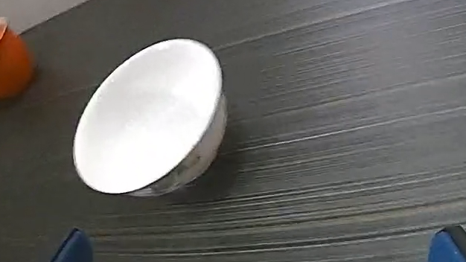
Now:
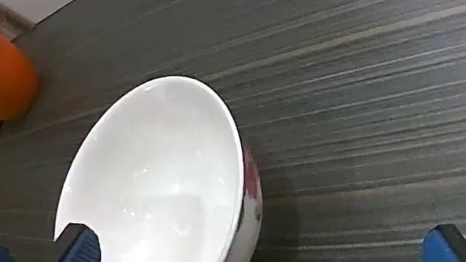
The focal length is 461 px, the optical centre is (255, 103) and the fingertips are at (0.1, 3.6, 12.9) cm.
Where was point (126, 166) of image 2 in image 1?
[127, 119]
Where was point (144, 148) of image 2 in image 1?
[144, 104]
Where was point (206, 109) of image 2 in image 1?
[203, 71]
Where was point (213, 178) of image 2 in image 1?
[197, 137]
